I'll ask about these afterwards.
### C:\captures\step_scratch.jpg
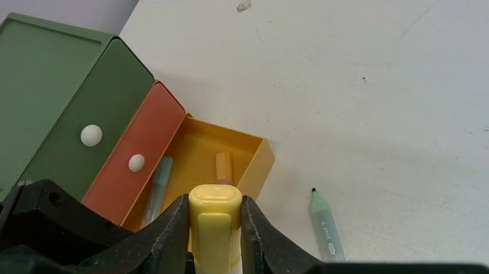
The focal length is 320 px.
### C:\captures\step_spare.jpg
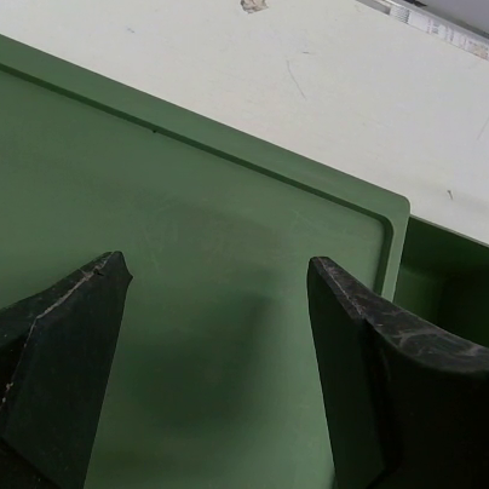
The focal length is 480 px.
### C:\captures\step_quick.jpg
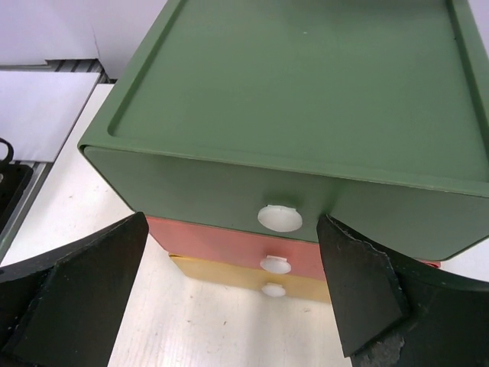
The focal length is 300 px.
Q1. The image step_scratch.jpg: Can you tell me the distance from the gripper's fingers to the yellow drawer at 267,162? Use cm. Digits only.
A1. 26.4

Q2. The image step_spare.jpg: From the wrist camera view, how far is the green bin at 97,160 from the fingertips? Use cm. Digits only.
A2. 5.3

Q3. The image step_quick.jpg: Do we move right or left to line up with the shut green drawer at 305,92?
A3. right

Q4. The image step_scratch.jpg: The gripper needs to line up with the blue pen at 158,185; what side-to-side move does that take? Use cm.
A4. 9.7 left

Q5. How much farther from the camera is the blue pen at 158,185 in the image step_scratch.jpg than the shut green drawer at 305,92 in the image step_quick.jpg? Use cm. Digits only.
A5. 31.9

